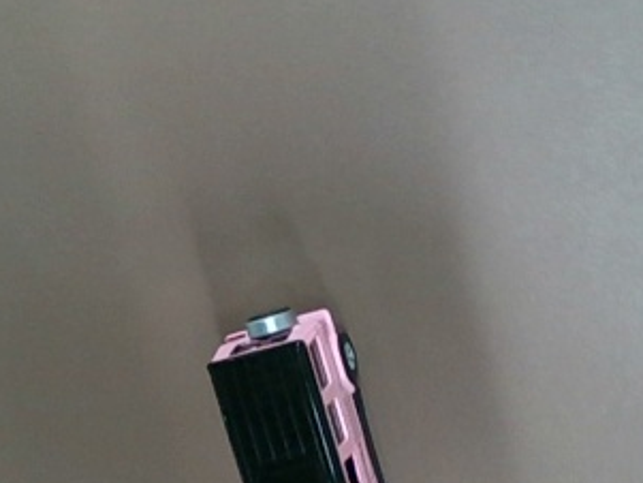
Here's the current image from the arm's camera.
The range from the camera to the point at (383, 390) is 36.5 centimeters.
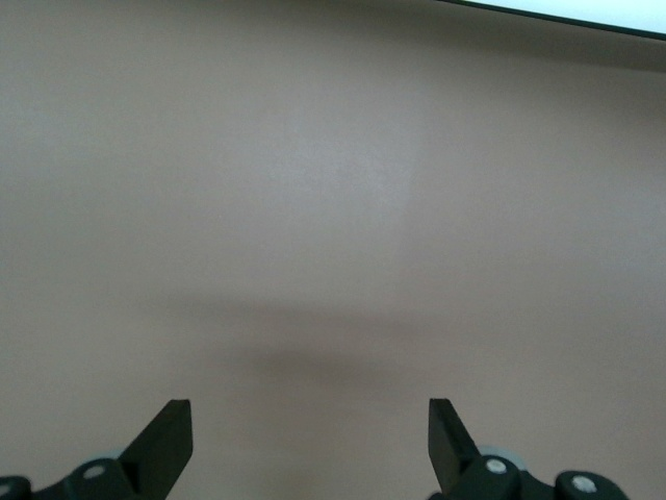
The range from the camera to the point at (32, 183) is 58.3 centimeters.
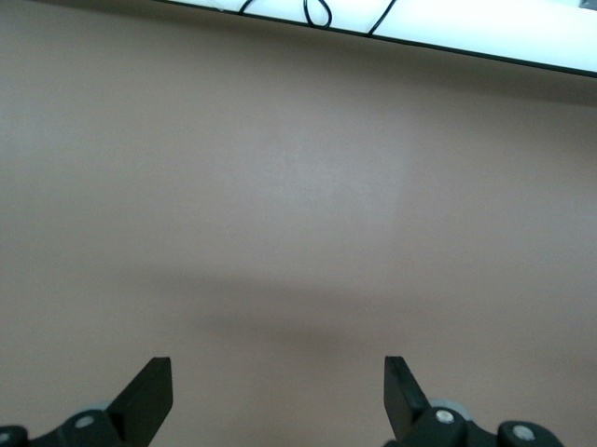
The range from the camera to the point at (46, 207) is 59.6 centimeters.
